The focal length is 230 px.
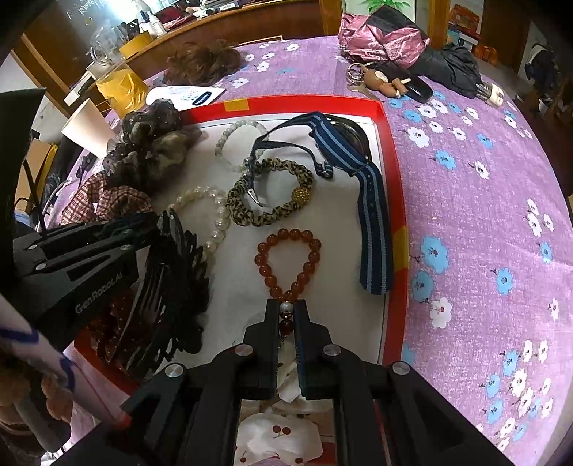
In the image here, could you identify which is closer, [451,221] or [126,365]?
[126,365]

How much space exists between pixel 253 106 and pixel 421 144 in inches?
6.40

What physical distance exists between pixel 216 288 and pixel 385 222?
0.120m

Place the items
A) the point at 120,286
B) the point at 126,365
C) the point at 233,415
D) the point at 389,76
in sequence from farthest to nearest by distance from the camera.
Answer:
the point at 389,76 > the point at 126,365 > the point at 120,286 > the point at 233,415

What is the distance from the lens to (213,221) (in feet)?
0.538

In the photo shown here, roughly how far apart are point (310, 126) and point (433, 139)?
12.8cm

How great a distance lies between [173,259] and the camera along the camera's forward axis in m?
0.126

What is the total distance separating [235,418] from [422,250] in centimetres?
14.6

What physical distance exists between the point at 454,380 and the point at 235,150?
0.835 ft

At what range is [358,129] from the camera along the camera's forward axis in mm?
139

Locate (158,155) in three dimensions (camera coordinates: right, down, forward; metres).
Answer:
(-0.115, -0.072, 0.170)

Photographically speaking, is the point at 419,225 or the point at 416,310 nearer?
the point at 416,310

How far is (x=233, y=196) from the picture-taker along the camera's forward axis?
159 mm

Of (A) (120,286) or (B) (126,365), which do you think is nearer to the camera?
(A) (120,286)

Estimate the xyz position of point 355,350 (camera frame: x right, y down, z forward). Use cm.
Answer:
(4.2, 6.9, 11.5)

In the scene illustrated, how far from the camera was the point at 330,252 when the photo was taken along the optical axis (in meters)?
0.142

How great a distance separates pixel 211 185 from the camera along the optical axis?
0.179 metres

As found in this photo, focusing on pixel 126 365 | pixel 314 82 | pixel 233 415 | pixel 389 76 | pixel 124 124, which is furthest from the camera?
pixel 314 82

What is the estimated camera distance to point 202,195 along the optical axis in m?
0.176

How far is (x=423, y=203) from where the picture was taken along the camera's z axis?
148 mm

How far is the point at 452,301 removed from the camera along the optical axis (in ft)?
0.382

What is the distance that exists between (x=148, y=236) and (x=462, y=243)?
216 mm

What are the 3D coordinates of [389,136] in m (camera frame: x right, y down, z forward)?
(0.078, -0.075, 0.148)
